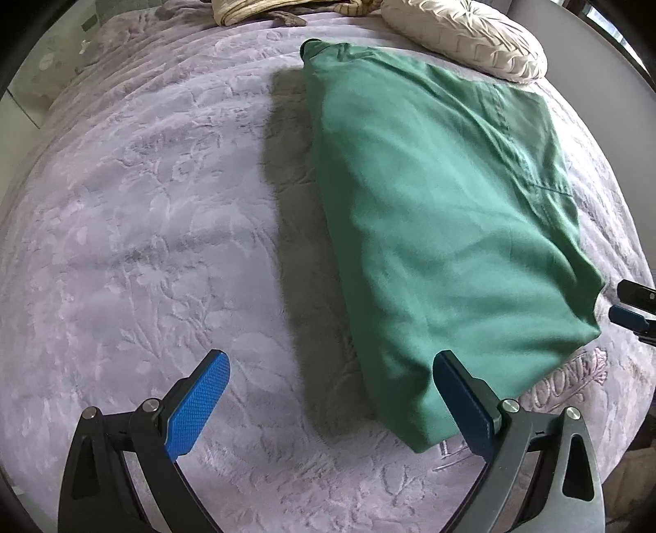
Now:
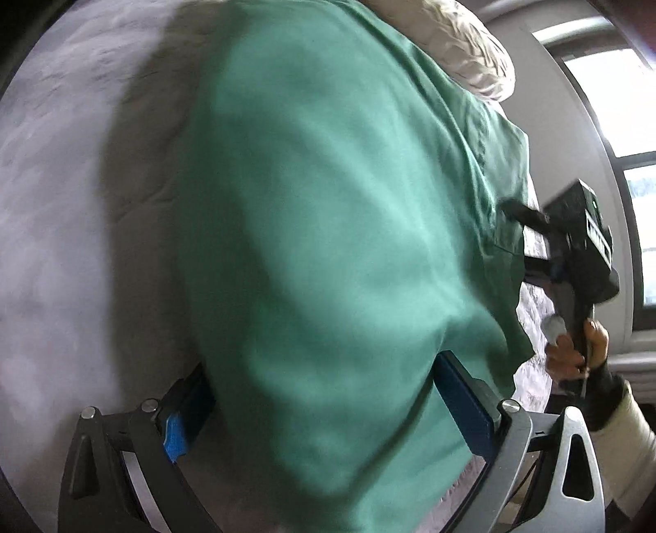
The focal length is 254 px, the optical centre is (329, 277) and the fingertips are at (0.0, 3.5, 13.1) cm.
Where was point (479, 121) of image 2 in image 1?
[493, 99]
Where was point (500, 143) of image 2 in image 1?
[519, 109]
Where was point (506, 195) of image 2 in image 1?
[537, 147]
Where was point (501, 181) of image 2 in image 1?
[528, 136]
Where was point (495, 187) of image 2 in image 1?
[524, 142]
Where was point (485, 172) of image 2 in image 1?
[510, 133]
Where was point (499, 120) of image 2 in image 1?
[513, 93]
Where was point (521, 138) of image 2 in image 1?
[539, 100]
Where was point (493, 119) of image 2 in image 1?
[506, 94]
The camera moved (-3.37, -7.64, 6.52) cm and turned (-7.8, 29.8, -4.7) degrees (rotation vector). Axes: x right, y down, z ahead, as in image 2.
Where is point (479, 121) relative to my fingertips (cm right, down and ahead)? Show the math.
In image 1: (493, 99)
Lens distortion: too large to triangulate
Depth by eye ≈ 14.3 cm
Right of the camera ≈ 11.6 cm
Down from the camera ≈ -12.0 cm
Offset = (right, down, depth) - fingertips = (11.6, -12.0, 14.3) - (0.0, 3.5, 13.1) = (11.6, -15.5, 1.2) cm
Between the fingers? no
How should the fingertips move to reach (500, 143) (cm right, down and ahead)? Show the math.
In image 1: (519, 109)
Lens distortion: too large to triangulate
Depth by eye ≈ 15.7 cm
Right of the camera ≈ 14.6 cm
Down from the camera ≈ -11.4 cm
Offset = (right, down, depth) - fingertips = (14.6, -11.4, 15.7) - (0.0, 3.5, 13.1) = (14.6, -14.9, 2.6) cm
Between the fingers? no
